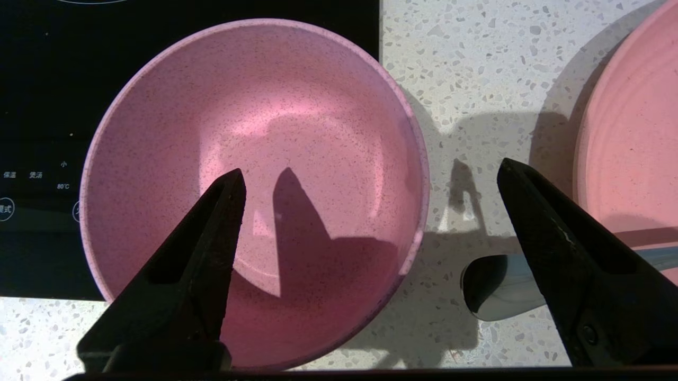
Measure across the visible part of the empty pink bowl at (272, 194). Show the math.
Physical size ≈ 11.3 cm
Endpoints: (109, 108), (410, 267)
Size in the image = √((410 - 109)² + (267 - 108)²) = 340 px
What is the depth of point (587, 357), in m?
0.083
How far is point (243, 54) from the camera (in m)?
0.128
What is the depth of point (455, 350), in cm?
14.2
